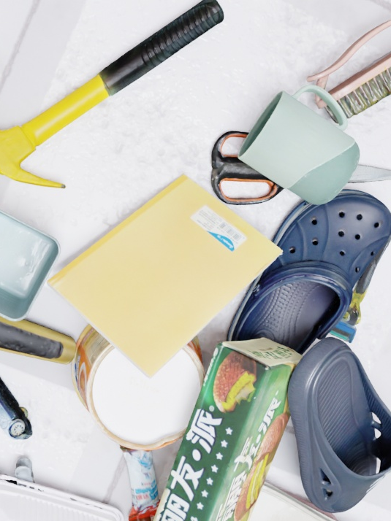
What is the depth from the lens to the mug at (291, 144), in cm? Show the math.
Edges: (261, 115), (352, 175)
True size across the line of sight ≈ 11.7 cm
Size in pixels = sqrt((352 - 261)^2 + (175 - 115)^2) = 109 px
Focal length ≈ 670 px
Depth = focal length * true size / size in pixels = 670 * 11.7 / 109 = 71.9 cm
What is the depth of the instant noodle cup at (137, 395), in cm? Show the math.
Edges: (73, 373), (204, 373)
True size across the line of sight ≈ 13.9 cm
Size in pixels = 204 - 73 = 131 px
Depth = focal length * true size / size in pixels = 670 * 13.9 / 131 = 71.1 cm
